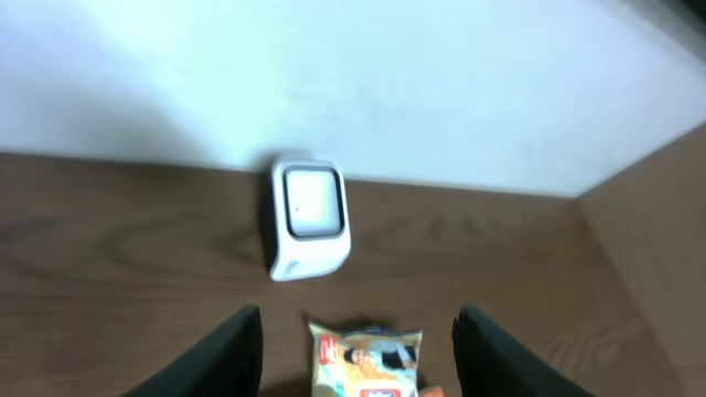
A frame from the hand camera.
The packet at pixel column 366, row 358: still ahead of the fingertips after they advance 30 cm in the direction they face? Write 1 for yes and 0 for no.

0

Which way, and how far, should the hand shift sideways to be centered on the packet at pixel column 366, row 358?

right by 1.2 cm

